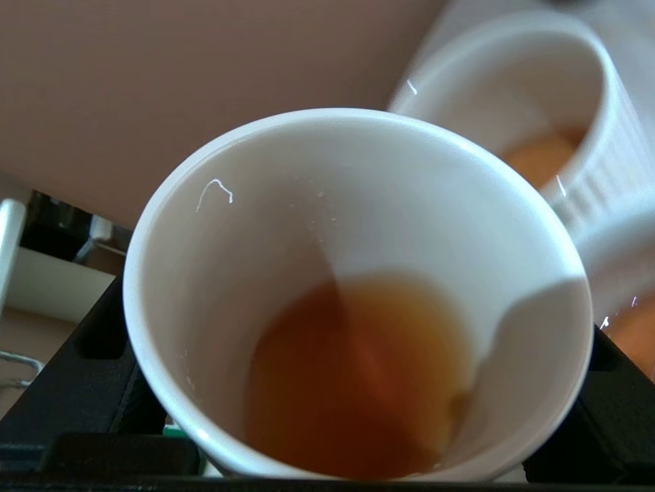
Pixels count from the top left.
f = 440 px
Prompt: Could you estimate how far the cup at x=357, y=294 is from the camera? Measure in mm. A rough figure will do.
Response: 148

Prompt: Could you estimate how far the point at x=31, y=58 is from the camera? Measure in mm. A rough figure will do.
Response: 326

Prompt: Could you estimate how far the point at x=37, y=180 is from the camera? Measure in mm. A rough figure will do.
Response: 397

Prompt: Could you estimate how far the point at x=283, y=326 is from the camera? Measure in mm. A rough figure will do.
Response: 148

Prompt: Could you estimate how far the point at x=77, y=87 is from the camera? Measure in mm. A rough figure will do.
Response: 350

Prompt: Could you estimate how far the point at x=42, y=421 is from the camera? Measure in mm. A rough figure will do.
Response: 67

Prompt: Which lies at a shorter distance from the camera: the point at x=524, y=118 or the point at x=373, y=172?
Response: point at x=373, y=172

